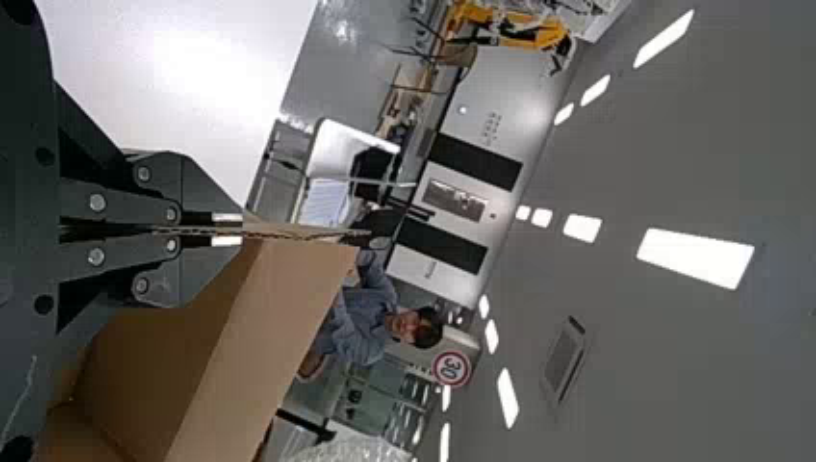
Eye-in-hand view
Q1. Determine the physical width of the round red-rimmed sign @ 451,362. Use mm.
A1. Roughly 455mm

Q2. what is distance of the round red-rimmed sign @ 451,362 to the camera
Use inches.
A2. Roughly 191.5in

